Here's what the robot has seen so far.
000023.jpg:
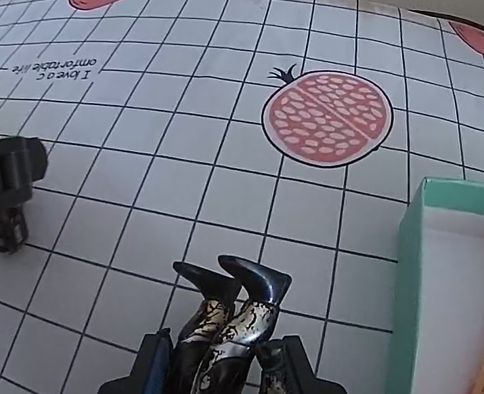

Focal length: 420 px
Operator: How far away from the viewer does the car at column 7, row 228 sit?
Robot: approximately 15.6 cm
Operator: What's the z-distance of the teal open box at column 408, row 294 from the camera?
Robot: approximately 12.8 cm
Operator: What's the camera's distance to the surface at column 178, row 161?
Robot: approximately 18.7 cm
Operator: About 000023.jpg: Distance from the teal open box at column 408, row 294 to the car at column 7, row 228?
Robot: approximately 15.9 cm
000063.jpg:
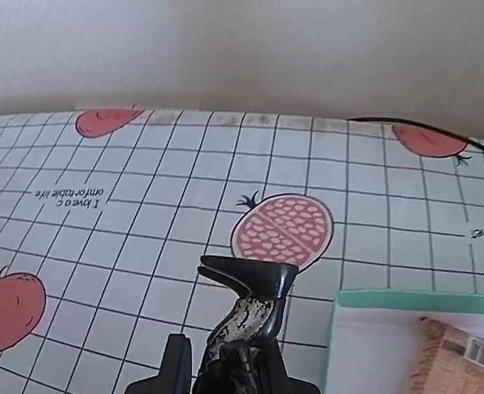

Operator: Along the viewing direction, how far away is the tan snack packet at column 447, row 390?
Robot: approximately 16.1 cm
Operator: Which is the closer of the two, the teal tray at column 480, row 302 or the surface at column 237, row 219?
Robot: the teal tray at column 480, row 302
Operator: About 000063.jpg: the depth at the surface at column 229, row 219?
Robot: approximately 27.9 cm
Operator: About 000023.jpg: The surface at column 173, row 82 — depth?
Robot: approximately 21.9 cm
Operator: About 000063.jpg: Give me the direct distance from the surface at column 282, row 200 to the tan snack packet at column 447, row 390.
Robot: approximately 16.4 cm
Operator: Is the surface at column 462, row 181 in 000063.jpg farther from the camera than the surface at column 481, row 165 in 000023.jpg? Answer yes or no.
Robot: yes
